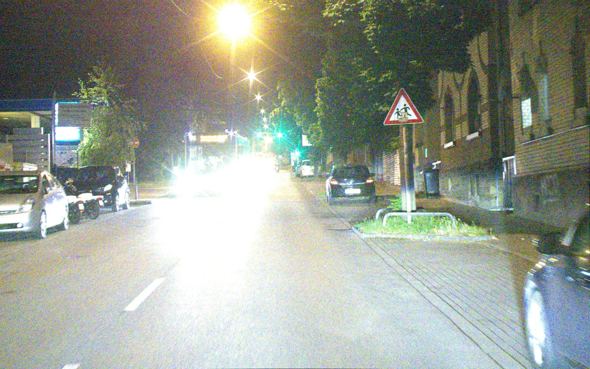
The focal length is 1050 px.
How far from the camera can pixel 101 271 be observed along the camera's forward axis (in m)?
15.5

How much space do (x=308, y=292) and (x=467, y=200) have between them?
72.1 ft

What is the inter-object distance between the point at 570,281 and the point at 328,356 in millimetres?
2392

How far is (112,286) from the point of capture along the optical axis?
13.5 metres

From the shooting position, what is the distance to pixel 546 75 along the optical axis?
23.3 m

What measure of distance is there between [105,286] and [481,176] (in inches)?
780

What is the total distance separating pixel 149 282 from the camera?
45.6 feet

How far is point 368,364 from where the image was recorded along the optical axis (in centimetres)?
818

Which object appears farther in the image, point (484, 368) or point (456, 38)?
point (456, 38)

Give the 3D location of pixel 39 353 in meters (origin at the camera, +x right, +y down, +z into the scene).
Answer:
(-2.11, 1.42, 8.75)

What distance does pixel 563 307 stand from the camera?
6797 millimetres

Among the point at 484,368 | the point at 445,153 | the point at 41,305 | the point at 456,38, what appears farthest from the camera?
the point at 445,153

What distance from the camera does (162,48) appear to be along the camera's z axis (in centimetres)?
6952

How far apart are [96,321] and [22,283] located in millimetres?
4175

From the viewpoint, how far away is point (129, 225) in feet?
87.1

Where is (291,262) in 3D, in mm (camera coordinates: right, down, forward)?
(-25, 1258, 16407)

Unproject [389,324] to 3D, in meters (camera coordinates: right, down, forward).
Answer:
(0.94, 1.38, 10.18)

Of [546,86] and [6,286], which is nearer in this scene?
[6,286]

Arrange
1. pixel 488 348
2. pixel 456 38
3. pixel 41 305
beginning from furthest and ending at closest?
1. pixel 456 38
2. pixel 41 305
3. pixel 488 348

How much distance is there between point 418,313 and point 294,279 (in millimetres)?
3383

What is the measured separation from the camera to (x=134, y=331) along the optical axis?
9928mm

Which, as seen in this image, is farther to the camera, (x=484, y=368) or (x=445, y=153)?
(x=445, y=153)

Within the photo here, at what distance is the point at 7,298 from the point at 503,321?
6.03 metres
